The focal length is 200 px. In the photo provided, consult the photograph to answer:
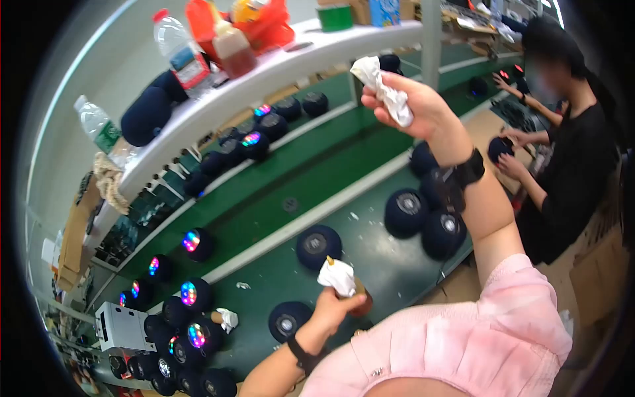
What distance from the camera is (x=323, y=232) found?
1.852 feet

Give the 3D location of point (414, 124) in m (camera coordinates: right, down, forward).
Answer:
(0.112, -0.098, 0.232)

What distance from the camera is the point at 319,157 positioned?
957mm

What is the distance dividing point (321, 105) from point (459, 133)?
0.82m

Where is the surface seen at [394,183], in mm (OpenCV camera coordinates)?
(251, -64, 719)

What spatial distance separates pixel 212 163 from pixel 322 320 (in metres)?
0.90

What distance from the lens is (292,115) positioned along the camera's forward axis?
973 mm

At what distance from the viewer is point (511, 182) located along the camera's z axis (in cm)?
52.9

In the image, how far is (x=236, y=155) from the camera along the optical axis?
2.870 feet

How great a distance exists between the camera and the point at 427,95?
204 mm

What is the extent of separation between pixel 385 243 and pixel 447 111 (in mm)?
474

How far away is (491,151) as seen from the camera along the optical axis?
0.60 meters

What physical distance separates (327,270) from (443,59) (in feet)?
5.11

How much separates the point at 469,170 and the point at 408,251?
41.2 centimetres

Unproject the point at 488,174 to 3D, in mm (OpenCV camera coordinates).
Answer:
(245, -40, 233)

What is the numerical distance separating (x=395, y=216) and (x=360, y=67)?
1.512ft

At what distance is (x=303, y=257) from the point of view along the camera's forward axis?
0.57 meters

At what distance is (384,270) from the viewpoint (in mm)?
572
